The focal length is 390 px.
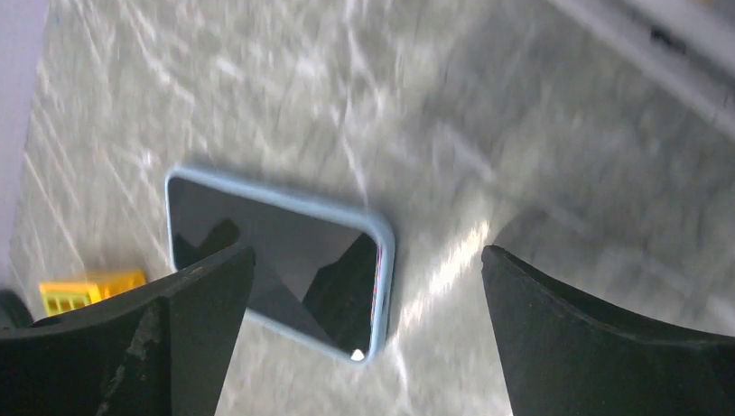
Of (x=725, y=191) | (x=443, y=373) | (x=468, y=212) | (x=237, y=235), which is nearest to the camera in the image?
(x=725, y=191)

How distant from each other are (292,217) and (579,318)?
0.139 m

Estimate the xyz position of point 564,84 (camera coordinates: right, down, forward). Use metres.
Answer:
(0.067, -0.042, 0.130)

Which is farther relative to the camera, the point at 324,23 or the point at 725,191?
the point at 324,23

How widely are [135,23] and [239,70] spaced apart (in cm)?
9.1

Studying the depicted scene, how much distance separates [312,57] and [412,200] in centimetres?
8.0

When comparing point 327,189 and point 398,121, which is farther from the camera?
point 327,189

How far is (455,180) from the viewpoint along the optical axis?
156mm

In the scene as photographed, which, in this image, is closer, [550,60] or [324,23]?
[550,60]

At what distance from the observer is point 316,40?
0.176 m

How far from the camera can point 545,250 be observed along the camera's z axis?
0.144m

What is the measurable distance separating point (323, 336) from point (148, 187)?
0.163m

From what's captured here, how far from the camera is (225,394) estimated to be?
271 millimetres

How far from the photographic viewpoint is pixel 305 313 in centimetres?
20.0

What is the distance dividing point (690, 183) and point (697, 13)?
1.97 inches

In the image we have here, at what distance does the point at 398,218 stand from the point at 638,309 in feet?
0.313

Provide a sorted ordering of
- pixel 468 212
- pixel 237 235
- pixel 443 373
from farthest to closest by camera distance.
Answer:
pixel 237 235, pixel 443 373, pixel 468 212

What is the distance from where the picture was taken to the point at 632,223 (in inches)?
5.03

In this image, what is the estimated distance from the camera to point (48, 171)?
336 millimetres

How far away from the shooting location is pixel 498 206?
0.491 ft

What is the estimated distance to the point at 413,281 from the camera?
0.578 ft

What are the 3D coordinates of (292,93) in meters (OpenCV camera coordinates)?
(-0.036, -0.055, 0.189)

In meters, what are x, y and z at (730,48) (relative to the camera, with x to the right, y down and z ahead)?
(0.104, -0.046, 0.107)
